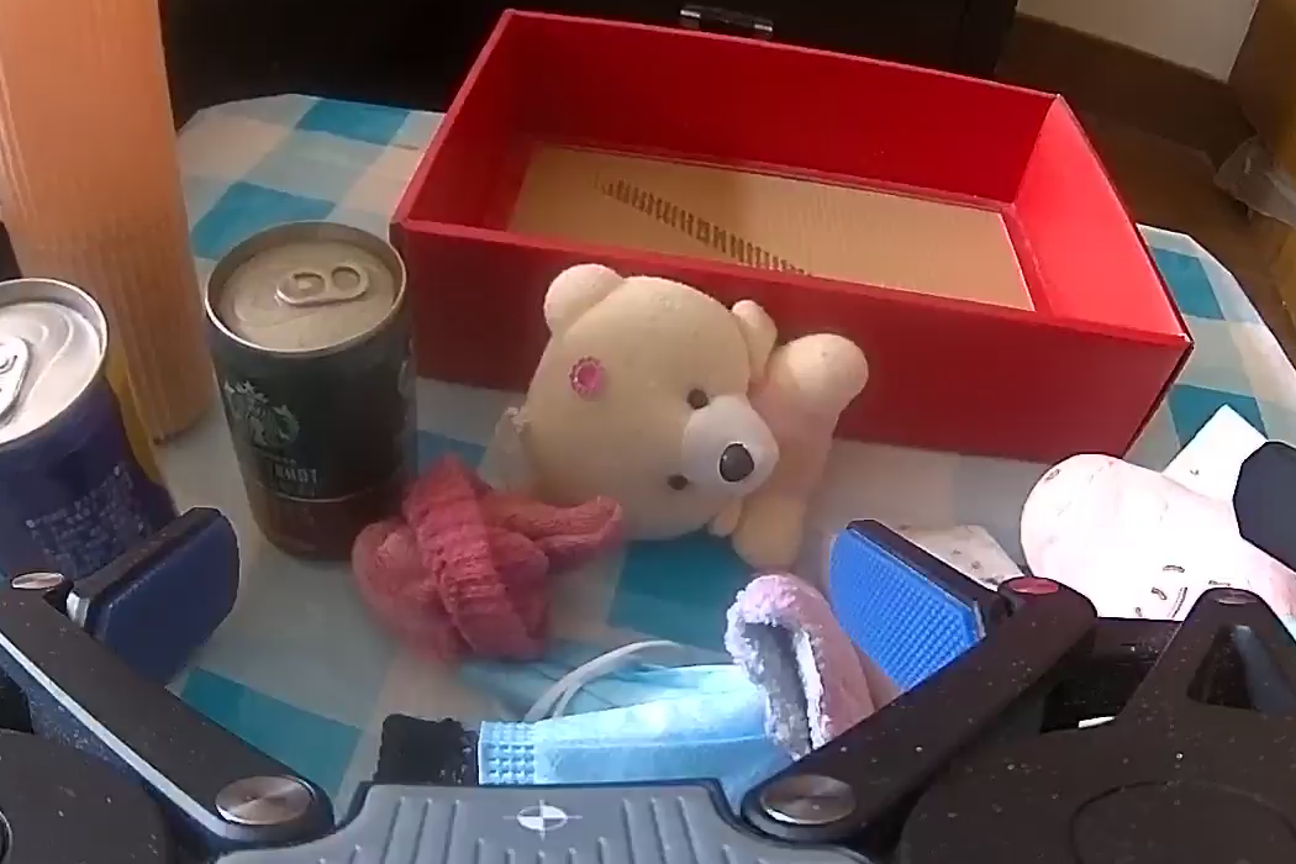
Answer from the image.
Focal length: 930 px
> Which way must the cream teddy bear move to reach the knotted dark pink cloth at 469,556, left or right?
A. left B. right
A. left
> With the open red box at 965,370 as the goal, is the required motion of the knotted dark pink cloth at 469,556 to the left or to the right in the image?
A. left B. right
B. right
> To end up at the blue face mask, should the ribbed orange tube be nudged left or right?
A. right B. left
A. right
> Is the cream teddy bear to the right of the dark green can at 315,382 or to the left of it, in the image?
A. left B. right
B. right
> Assuming the dark green can at 315,382 stays put, should the blue face mask be carried down or up in the picture to reach it?
A. up B. down
A. up
> Across the image, toward the blue face mask, which way does the blue can at 25,419 need to go? Left or right?
A. right B. left
A. right
> where is the pale pink soft toy at 1148,532 relative to the blue can at 25,419 in camera left/right, up/down, forward/back terms?
A. 27cm to the left; 4cm down; 4cm forward B. 27cm to the left; 4cm up; 4cm forward C. 27cm to the right; 4cm down; 4cm forward D. 27cm to the right; 4cm up; 4cm forward
C. 27cm to the right; 4cm down; 4cm forward
> If the blue can at 25,419 were pushed to the open red box at 965,370, would it move closer to the viewer or farther from the viewer?
A. closer B. farther
B. farther
